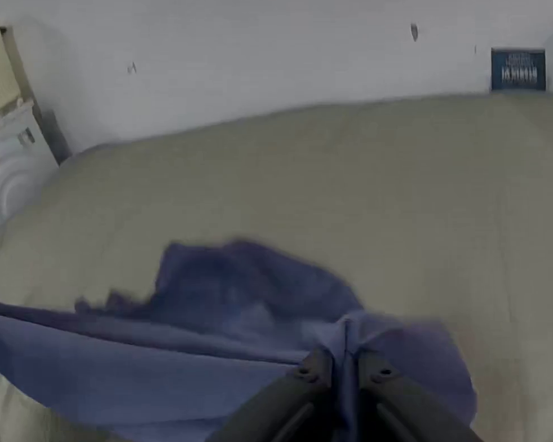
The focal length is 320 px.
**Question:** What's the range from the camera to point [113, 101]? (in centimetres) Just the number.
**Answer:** 115.7

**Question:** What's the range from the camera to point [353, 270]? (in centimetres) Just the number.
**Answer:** 36.0

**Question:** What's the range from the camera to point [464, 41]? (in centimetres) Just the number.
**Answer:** 68.3

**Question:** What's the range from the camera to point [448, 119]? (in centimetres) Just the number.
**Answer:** 61.2

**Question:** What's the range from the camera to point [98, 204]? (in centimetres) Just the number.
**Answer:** 75.0

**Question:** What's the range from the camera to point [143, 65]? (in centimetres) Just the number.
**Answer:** 102.2

